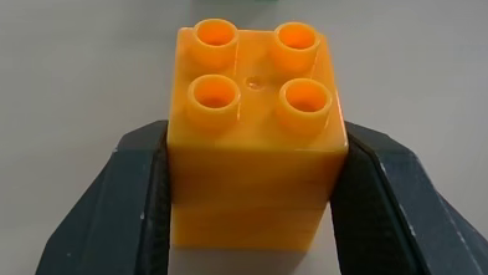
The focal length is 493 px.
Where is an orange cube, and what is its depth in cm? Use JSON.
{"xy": [251, 131], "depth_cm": 8.5}
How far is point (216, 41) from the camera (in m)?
0.100
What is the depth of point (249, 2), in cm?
17.2
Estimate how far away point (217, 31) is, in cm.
9.9
